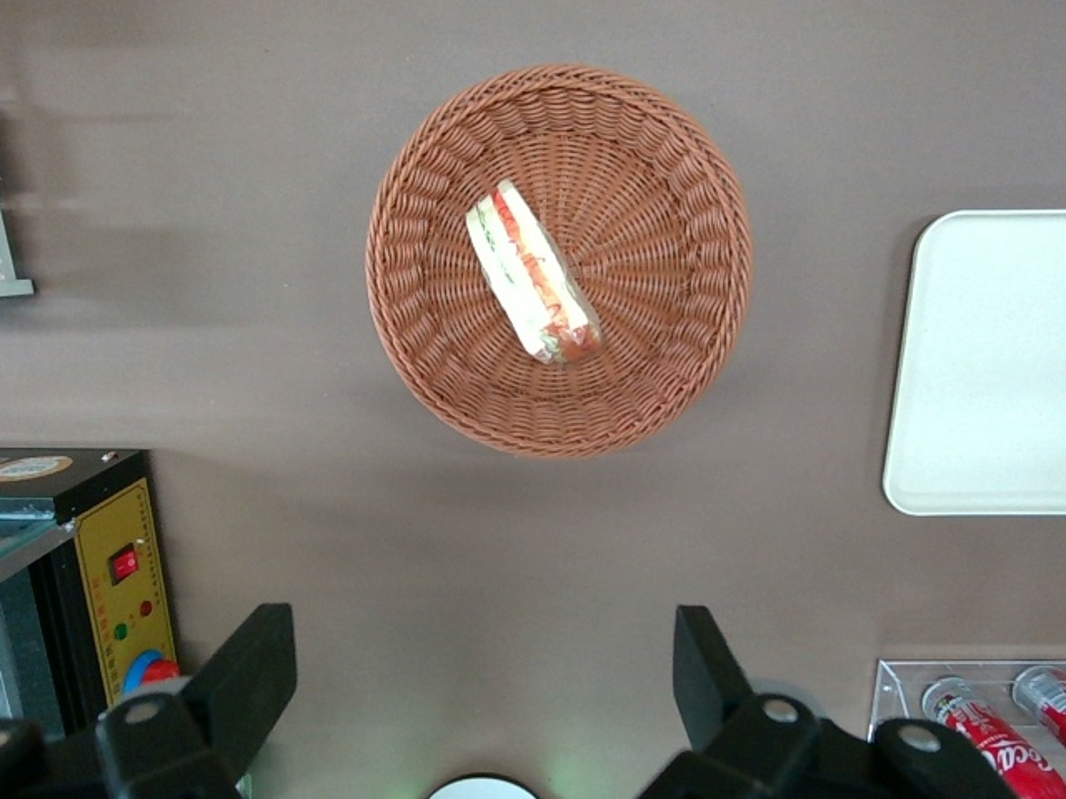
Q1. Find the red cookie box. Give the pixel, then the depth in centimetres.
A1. I don't see the red cookie box anywhere in the frame.

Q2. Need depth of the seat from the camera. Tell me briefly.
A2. No seat in view, so I can't say.

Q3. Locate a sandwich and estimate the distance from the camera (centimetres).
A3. (530, 275), 44.8 centimetres

